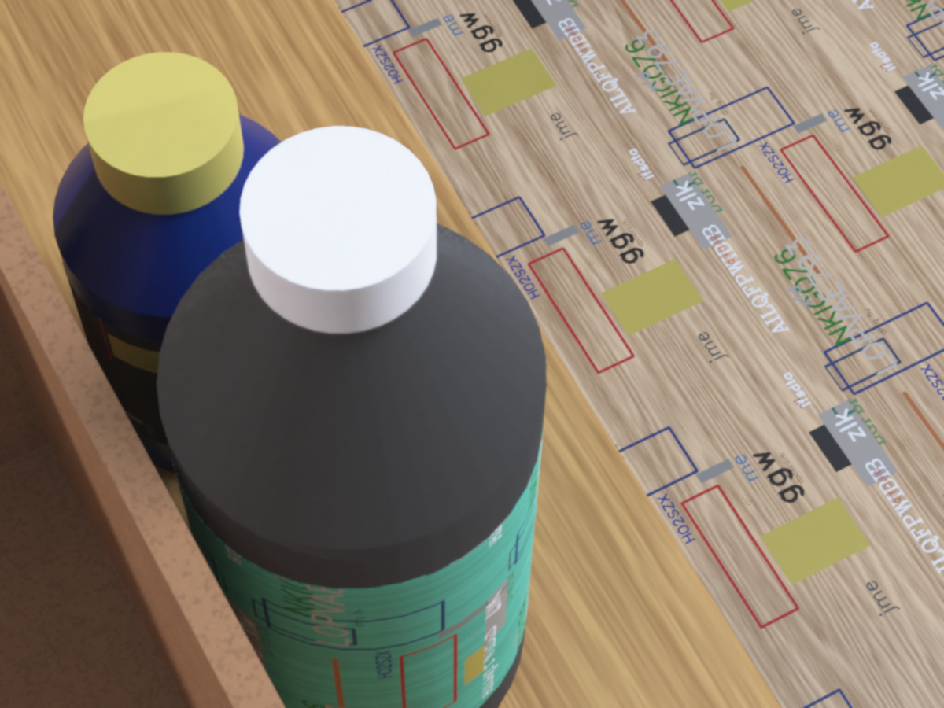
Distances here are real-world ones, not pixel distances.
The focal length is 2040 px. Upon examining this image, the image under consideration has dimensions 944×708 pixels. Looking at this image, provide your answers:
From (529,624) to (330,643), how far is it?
0.092 metres

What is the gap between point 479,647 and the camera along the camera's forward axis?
40.5 cm

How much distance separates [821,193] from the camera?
4.392ft

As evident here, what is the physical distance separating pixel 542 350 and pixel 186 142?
0.086 meters

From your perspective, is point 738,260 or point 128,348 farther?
point 738,260

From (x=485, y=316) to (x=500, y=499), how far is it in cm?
3.3

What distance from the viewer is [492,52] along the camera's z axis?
1.393 meters

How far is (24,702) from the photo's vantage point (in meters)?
0.449

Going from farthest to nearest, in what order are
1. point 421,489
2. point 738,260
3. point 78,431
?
point 738,260 > point 78,431 > point 421,489

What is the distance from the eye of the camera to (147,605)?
1.366ft

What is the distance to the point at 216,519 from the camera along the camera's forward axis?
352 mm

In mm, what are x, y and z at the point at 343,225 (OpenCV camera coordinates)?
(-20, -20, 310)

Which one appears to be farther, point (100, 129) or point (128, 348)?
point (128, 348)

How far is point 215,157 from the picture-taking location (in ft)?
1.290

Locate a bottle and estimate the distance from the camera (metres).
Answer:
[360,433], 0.330 metres

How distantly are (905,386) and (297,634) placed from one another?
3.084ft

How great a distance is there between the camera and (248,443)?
33.6cm

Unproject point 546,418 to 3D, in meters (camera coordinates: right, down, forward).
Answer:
(0.018, 0.015, 0.488)
